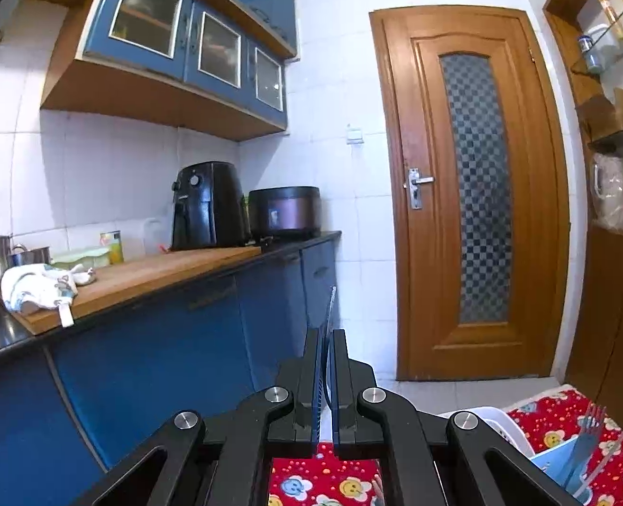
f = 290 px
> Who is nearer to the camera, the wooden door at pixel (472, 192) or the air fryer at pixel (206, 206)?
air fryer
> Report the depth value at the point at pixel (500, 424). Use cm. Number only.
25.0
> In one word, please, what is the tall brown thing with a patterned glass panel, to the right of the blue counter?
Door
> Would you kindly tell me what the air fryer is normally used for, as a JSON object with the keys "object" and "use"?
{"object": "air fryer", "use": "cooking food with hot air"}
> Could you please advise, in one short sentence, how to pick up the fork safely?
Grip it by the handle and keep clear of the sharp tines.
